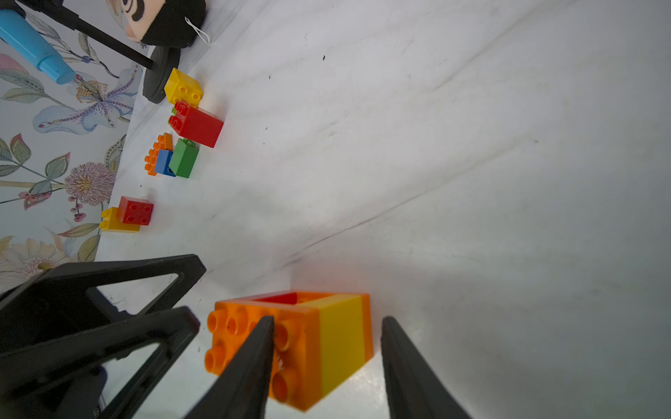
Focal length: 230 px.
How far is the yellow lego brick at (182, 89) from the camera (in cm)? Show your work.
Physical span ≈ 4.6 cm
Opposite edges: (166, 82), (200, 98)
Span in pixels = √((200 - 166)² + (98 - 82)²) = 38 px
Depth = focal length × physical span / span in pixels = 230 × 4.6 / 38 = 27.8 cm
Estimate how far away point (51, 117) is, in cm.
47.5
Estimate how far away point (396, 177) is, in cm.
13.9
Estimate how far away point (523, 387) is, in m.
0.093
